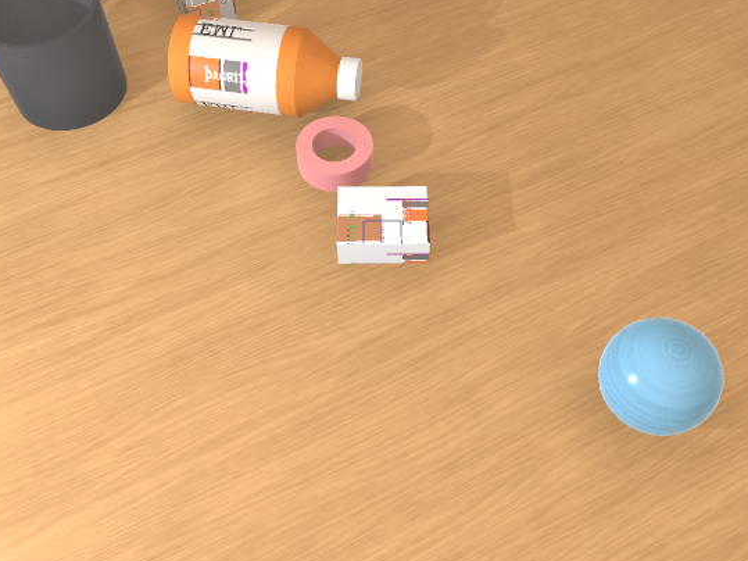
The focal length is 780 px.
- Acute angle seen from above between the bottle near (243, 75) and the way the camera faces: 80°
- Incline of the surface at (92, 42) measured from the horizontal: 90°
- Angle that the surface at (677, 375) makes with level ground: 25°
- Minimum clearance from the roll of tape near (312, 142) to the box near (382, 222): 1.5cm
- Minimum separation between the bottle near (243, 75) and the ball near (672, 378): 25.2cm
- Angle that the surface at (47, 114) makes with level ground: 89°
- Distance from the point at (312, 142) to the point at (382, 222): 9.1cm
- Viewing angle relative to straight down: 32°
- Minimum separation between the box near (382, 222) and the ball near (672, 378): 12.7cm
